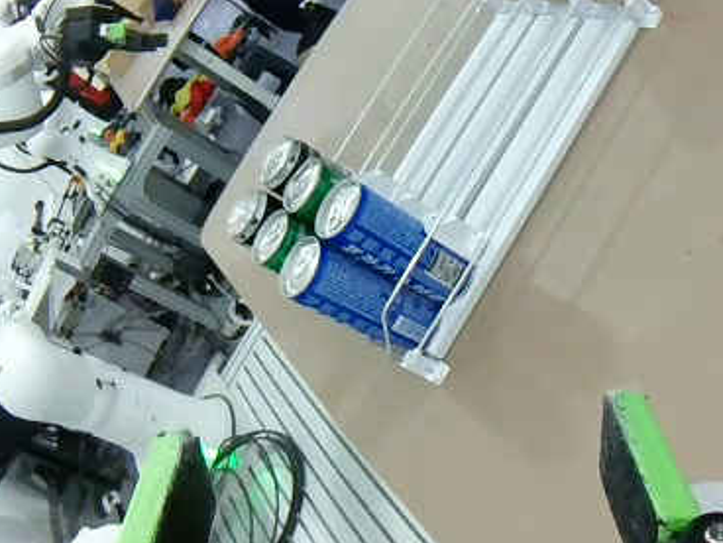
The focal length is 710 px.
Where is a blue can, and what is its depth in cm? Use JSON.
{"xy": [362, 225], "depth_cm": 53.1}
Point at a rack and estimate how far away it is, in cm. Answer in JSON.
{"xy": [501, 73], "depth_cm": 72.7}
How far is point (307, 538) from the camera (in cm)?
83.2
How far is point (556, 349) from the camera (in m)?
0.516
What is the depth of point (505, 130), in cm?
67.6
